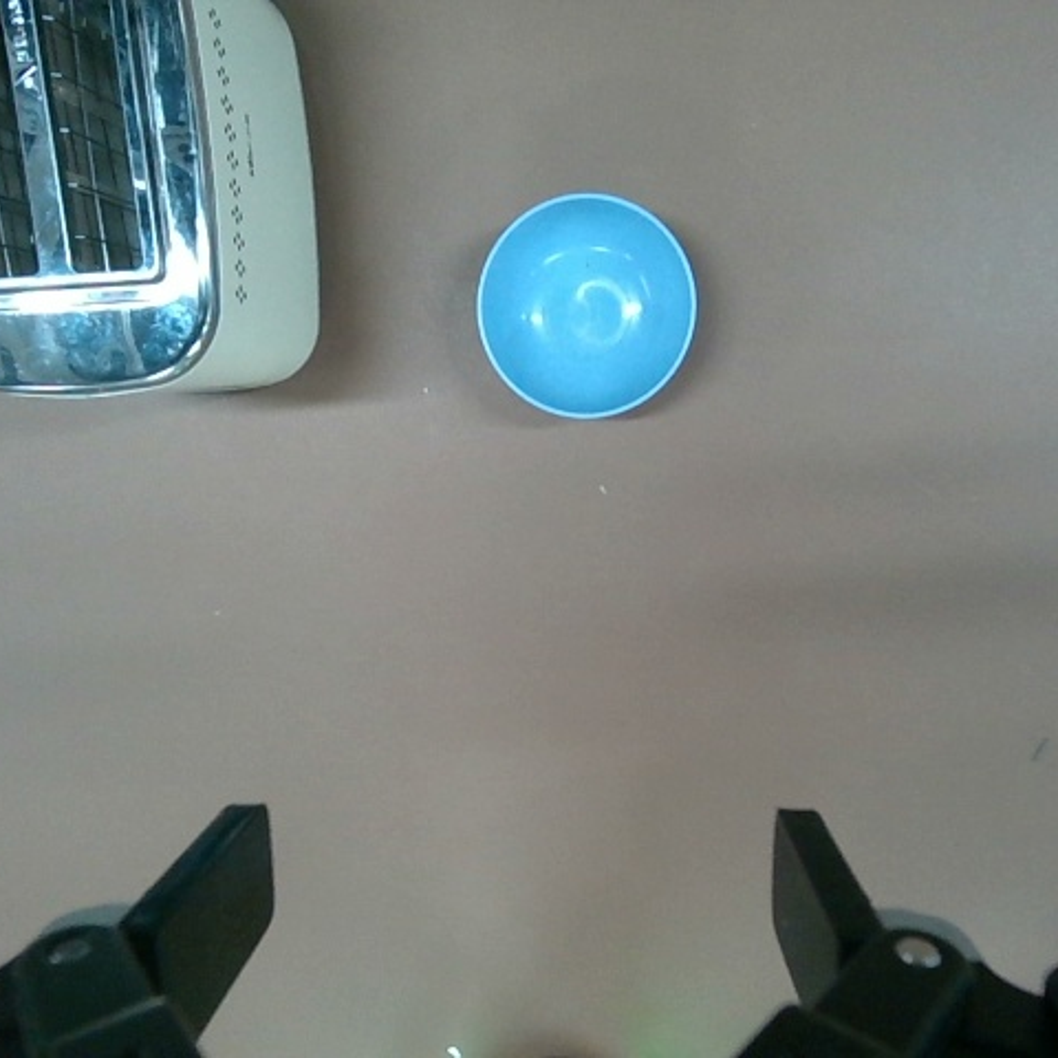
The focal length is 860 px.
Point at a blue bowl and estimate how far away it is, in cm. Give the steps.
Location: (585, 303)
Edges: (587, 195), (587, 417)
Apparent span = 417 - 195 = 222 px
Real span ≈ 13.9 cm
Depth = focal length · real span / apparent span = 860 · 13.9 / 222 = 53.8 cm
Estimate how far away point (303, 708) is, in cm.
64.1
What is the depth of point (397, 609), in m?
0.624
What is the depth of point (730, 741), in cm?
63.3
